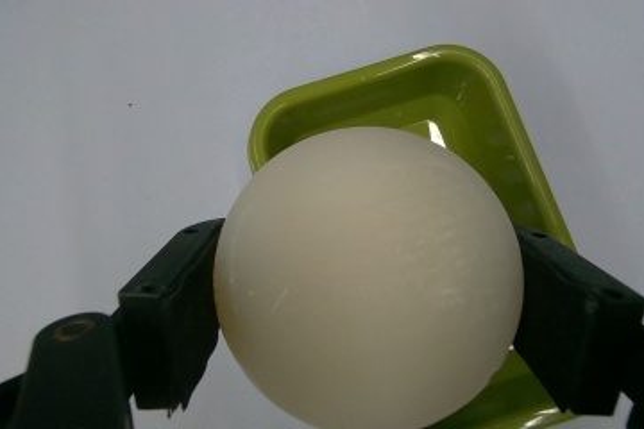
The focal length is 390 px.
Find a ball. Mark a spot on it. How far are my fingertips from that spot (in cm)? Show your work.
Where the fingertips would meet: pixel (350, 244), depth ≈ 11.2 cm
Ball: pixel (369, 267), depth ≈ 7.1 cm
Ahead = object depth - fingertip depth = 7.1 - 11.2 = -4.1 cm
Right of the fingertips ≈ 0.0 cm
Down from the fingertips ≈ 0.1 cm
Total distance = √(ahead² + right² + down²) = √((-4.1)² + 0.0² + 0.1²) = 4.1 cm
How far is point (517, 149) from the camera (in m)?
0.128
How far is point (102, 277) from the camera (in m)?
0.167
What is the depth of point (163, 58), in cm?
18.3
